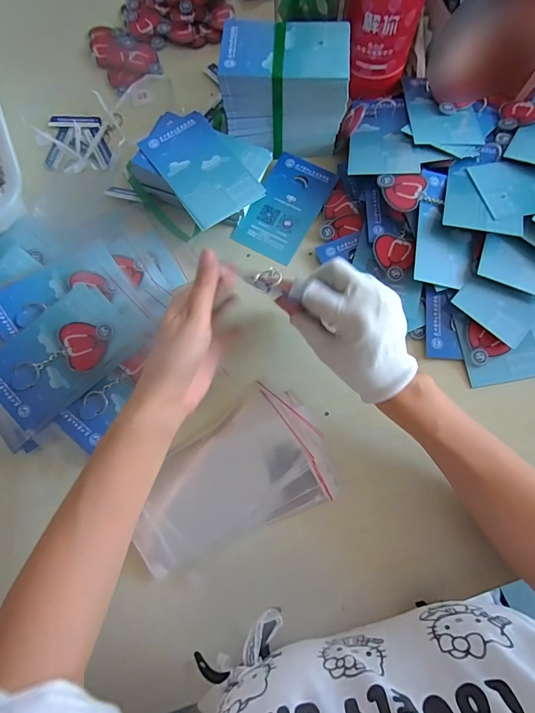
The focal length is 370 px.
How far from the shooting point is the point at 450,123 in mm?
449

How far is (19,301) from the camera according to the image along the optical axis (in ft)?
1.27

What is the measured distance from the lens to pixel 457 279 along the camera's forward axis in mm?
404

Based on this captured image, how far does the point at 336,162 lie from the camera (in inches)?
18.84

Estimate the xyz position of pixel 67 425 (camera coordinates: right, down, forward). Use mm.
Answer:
(-201, 70, 377)

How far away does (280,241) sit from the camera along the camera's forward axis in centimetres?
45.0

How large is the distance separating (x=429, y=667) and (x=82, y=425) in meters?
0.34

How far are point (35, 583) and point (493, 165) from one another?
1.923 ft

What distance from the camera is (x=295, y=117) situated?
43.6cm

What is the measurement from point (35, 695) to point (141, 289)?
334 mm

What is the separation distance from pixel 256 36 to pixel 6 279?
374mm

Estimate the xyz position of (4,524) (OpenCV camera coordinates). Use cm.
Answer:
(-26.9, 17.2, 38.3)

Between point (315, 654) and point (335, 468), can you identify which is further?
point (335, 468)

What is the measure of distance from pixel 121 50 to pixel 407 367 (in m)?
0.61

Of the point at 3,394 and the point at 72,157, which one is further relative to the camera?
the point at 72,157

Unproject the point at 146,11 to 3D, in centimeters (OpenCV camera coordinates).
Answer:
(-18.2, -51.9, 56.4)

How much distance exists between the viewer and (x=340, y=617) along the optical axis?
1.114 ft

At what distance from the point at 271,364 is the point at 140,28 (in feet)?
1.81

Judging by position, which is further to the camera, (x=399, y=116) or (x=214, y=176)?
(x=399, y=116)

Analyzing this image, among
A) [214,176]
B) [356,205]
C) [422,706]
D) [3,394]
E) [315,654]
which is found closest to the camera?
[422,706]

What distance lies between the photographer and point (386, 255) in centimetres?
42.0

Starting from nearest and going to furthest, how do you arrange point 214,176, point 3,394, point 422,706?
point 422,706 → point 3,394 → point 214,176

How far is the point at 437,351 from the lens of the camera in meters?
0.40
